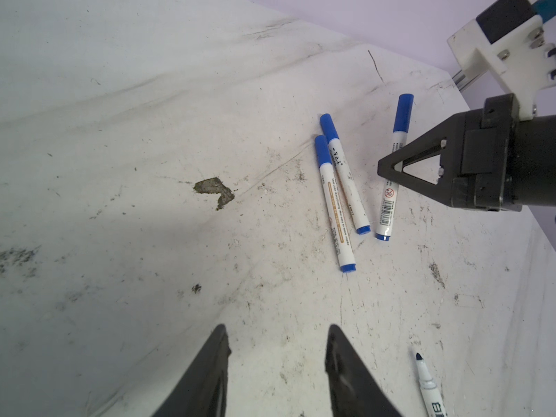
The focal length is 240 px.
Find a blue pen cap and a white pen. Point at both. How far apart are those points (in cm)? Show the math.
Blue pen cap: pixel (319, 142), depth ≈ 25.8 cm
White pen: pixel (433, 401), depth ≈ 19.0 cm
Difference across the image ≈ 22.7 cm
Depth difference = 25.8 - 19.0 = 6.8 cm
Straight-line distance = √(difference across the image² + depth difference²) = √(22.7² + 6.8²) = 23.7 cm
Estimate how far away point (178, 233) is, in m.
0.172
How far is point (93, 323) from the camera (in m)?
0.134
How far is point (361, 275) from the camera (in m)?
0.223
